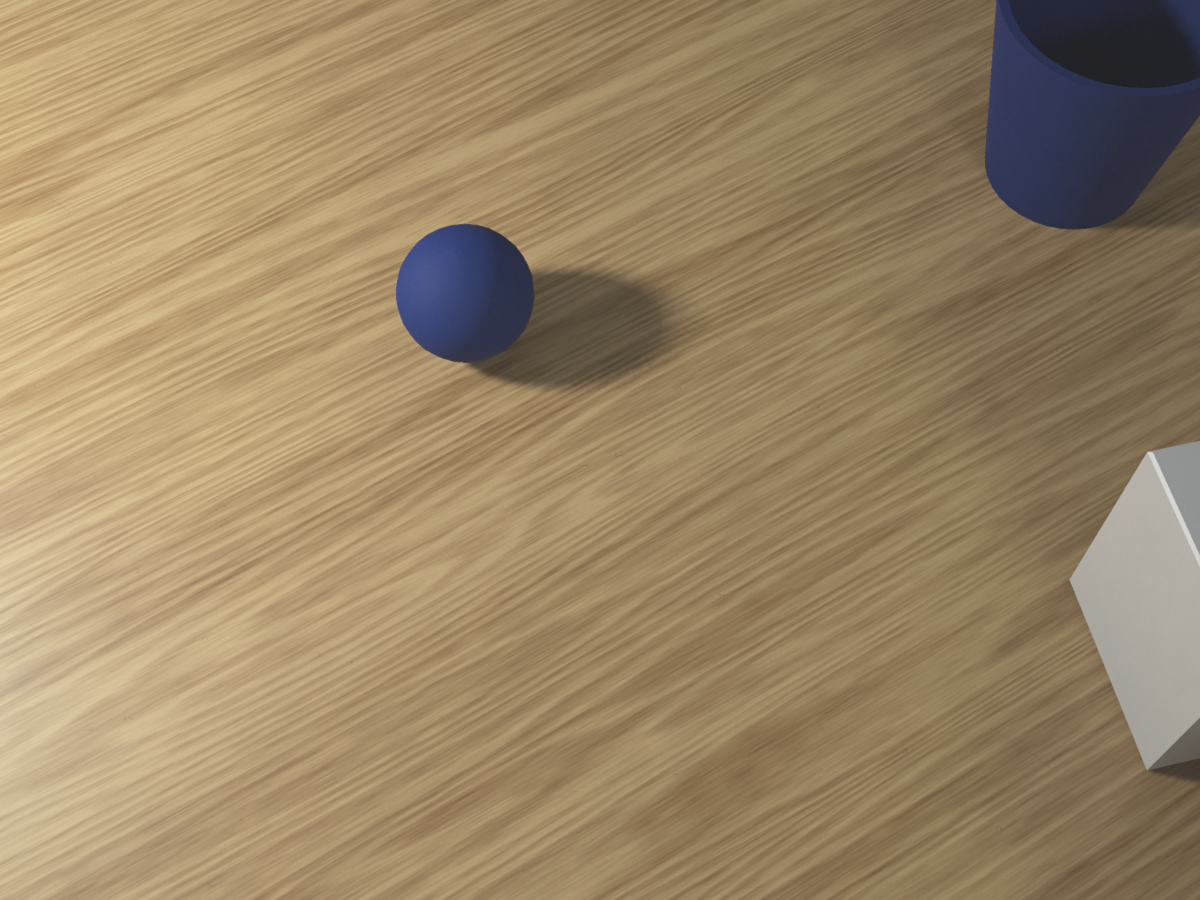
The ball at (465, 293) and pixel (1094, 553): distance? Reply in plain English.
Around 0.194 metres, point to point.

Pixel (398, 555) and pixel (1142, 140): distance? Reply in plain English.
Around 0.254 metres, point to point.

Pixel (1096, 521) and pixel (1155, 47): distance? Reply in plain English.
Around 0.159 metres, point to point.

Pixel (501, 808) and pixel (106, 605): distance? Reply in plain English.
Around 0.133 metres, point to point.

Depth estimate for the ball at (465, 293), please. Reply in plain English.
Close to 0.444 metres.

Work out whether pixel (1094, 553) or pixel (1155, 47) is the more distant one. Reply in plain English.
It would be pixel (1155, 47).

